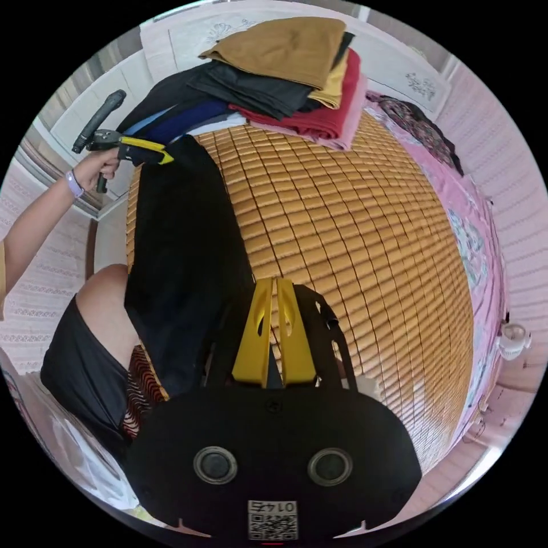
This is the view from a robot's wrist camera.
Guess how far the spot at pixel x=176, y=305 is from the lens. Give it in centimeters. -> 23.4 centimeters
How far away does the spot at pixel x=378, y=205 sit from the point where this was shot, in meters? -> 0.301 meters
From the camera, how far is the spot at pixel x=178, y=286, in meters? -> 0.238 meters
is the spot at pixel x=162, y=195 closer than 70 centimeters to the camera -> yep
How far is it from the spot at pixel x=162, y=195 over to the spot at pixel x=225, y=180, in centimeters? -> 14.4 centimeters
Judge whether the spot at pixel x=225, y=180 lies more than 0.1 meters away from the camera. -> yep
